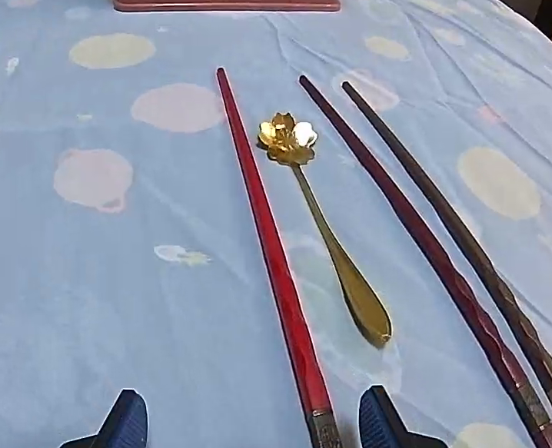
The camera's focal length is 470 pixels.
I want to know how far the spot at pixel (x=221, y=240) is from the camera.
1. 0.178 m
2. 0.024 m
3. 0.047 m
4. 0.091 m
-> 1.
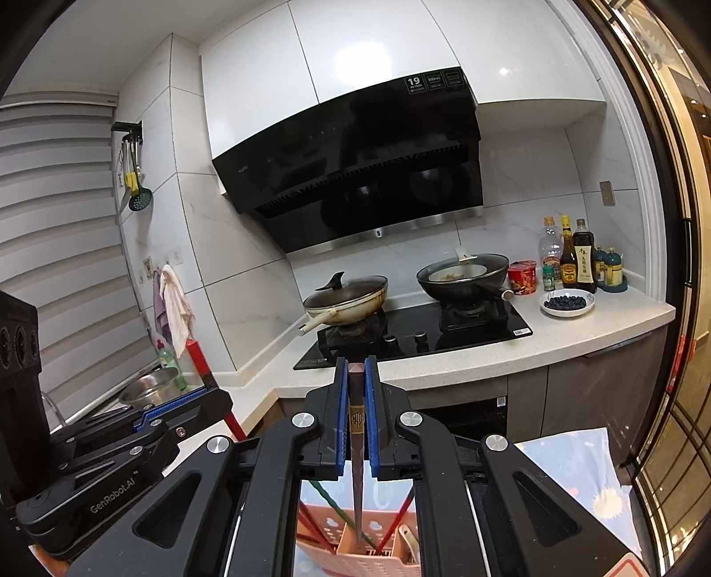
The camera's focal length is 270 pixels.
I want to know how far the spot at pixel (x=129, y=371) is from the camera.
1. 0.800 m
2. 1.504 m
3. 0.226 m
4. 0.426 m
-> 1.
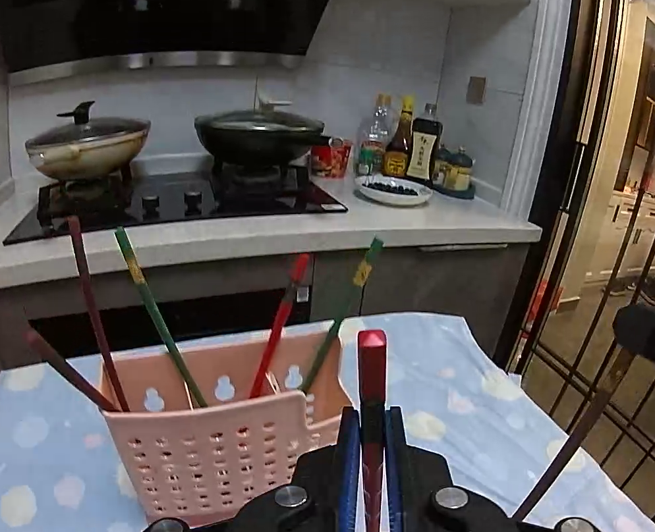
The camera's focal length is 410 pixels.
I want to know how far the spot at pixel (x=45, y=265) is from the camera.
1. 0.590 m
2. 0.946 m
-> 1.
